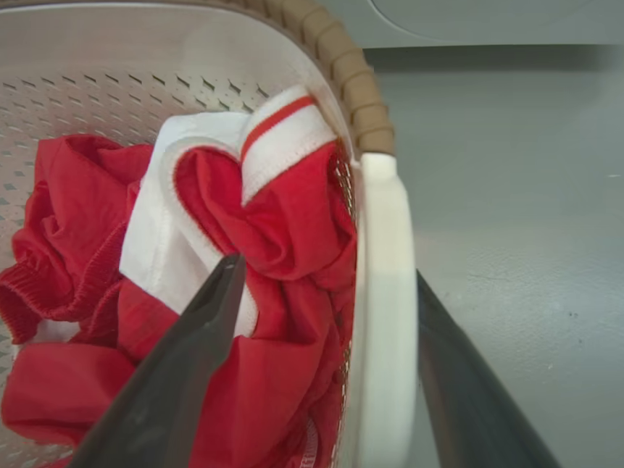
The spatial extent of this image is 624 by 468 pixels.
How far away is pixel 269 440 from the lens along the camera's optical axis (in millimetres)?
121

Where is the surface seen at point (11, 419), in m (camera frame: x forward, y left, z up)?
(0.157, 0.136, -0.084)

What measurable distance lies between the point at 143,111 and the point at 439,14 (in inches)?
6.67

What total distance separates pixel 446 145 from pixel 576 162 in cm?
7.3

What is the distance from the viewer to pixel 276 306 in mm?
126

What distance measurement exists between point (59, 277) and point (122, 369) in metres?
0.07

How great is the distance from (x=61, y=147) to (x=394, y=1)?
19.5 centimetres

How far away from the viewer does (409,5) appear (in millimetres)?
199

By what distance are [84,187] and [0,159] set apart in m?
0.09

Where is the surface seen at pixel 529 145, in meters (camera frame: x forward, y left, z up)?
(0.204, -0.127, 0.052)

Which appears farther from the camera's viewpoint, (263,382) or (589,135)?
(589,135)

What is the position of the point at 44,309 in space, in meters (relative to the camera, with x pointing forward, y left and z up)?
(0.182, 0.136, -0.039)

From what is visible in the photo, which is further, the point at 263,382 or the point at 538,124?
the point at 538,124

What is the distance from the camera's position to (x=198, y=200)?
131 mm

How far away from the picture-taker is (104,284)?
184 mm

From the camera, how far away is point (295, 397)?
0.405 feet

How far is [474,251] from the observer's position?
202 millimetres

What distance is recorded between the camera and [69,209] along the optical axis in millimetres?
184

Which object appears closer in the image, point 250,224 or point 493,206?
point 250,224

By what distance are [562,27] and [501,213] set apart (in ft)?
0.35

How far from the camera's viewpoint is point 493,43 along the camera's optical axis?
20.6 cm
